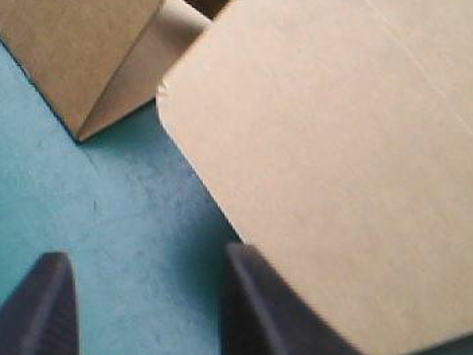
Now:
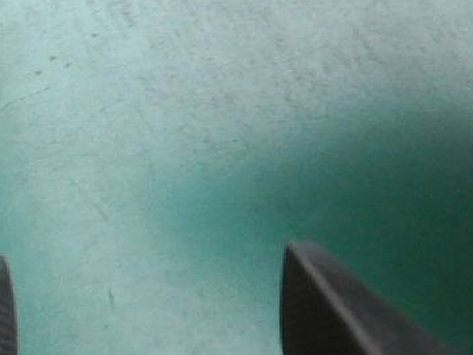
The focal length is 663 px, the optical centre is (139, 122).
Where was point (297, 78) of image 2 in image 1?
hidden
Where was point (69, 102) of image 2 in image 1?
[3, 143]
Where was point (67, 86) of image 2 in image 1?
[0, 125]
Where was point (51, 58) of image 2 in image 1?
out of view
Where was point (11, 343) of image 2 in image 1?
on the gripper
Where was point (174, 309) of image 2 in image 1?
out of view
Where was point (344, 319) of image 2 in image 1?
on the gripper
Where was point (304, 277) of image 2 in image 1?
on the gripper
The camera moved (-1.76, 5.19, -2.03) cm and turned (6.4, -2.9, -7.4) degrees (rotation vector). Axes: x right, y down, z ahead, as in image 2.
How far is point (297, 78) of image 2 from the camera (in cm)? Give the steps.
In image 1: hidden, so can't triangulate
Depth ≈ 37.3 cm
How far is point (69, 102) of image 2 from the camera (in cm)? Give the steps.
In image 1: (3, 143)
Lens distortion: small
Corrected for the turn = (3, 143) rotated by (-6.4, 2.9, 7.4) degrees = (30, 201)
Shift in y = 201 − 102 = 99 px
Pixels from centre = 201 − 122 = 79 px
Depth = (focal length × move down − pixels from centre × move ahead) ÷ shift = (663 × 5.19 − 79 × (-2.03)) ÷ 99 = (3440.97 − (-160.37)) ÷ 99 = 3601.34 ÷ 99 = 36.4 cm
